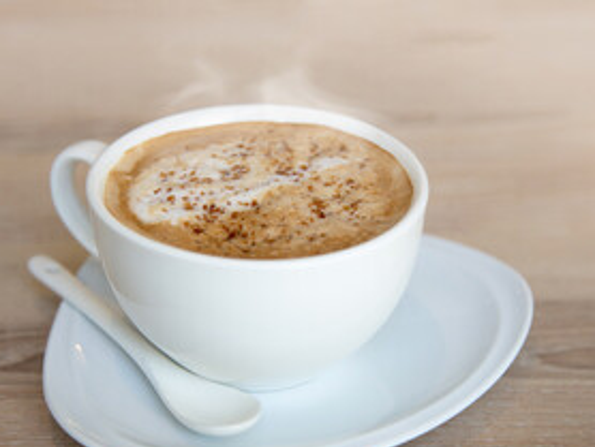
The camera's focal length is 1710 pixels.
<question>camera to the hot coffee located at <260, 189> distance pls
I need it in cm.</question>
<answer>About 54.4 cm from the camera.</answer>
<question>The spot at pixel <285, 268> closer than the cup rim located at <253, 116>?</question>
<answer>yes</answer>
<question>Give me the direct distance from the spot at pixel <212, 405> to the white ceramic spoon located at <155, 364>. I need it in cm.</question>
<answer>Somewhere around 2.6 cm.</answer>
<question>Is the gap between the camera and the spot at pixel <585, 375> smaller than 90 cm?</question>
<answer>yes</answer>
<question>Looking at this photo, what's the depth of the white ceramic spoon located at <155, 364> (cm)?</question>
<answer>Estimated at 53.2 cm.</answer>
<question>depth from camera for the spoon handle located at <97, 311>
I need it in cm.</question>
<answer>Roughly 55.7 cm from the viewpoint.</answer>
